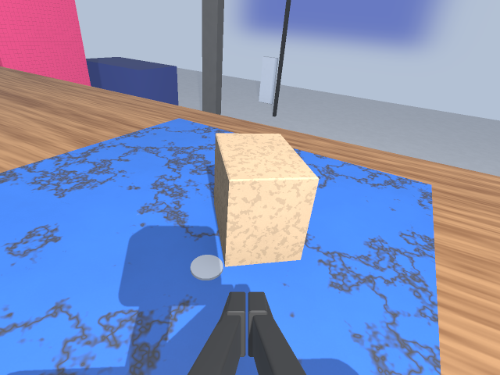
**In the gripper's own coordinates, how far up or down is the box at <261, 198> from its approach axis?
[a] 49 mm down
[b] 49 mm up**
b

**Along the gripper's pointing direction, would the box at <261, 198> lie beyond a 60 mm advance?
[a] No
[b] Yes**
a

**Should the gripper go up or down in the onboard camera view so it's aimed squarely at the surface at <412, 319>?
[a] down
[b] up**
a

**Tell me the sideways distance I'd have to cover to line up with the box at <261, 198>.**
8 mm right

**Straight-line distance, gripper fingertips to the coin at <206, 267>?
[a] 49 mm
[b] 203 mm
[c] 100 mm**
a

